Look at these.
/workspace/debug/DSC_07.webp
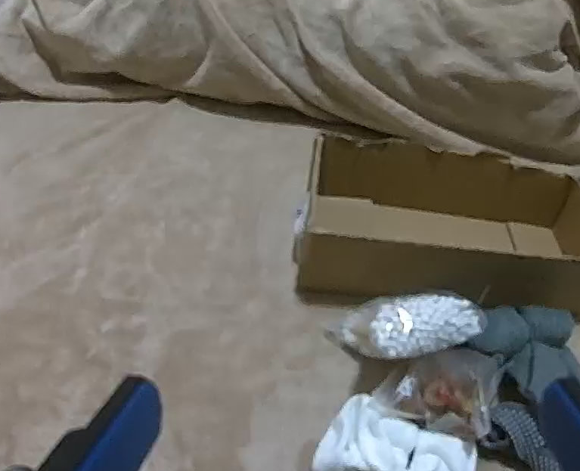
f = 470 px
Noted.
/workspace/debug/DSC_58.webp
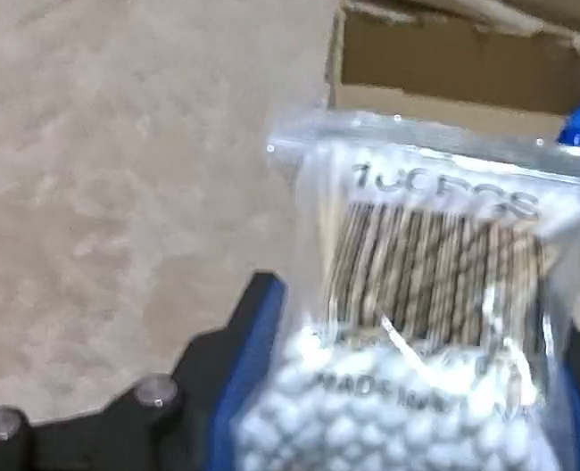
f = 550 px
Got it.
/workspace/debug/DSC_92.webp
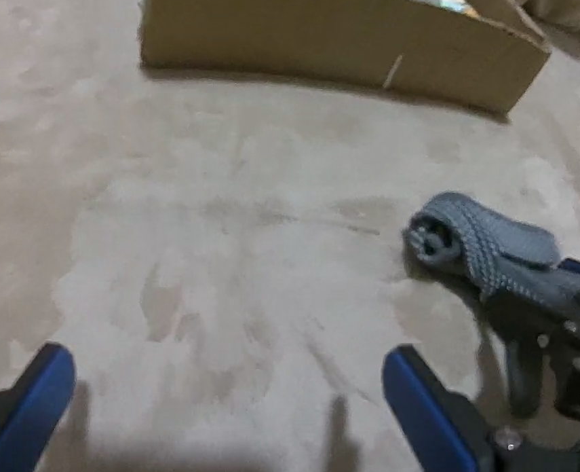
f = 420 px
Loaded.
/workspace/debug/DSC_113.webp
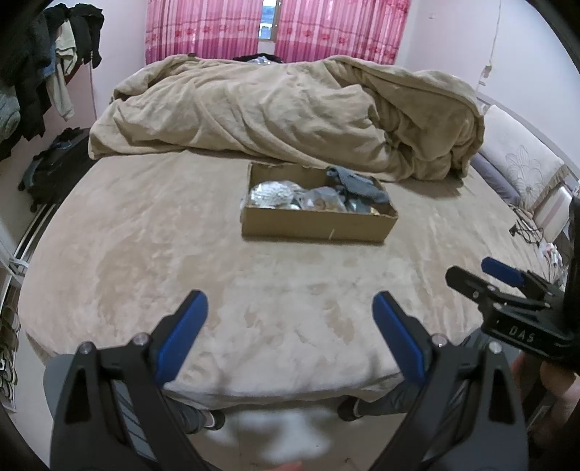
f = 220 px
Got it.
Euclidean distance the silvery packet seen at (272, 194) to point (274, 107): 26 cm
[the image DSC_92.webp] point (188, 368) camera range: 14 cm
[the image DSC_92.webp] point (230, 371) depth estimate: 15 cm
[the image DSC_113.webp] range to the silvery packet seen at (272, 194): 34 cm
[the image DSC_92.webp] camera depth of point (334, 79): 23 cm
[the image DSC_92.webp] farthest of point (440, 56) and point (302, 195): point (440, 56)
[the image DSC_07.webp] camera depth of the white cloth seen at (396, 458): 24 cm
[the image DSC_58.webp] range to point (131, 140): 36 cm
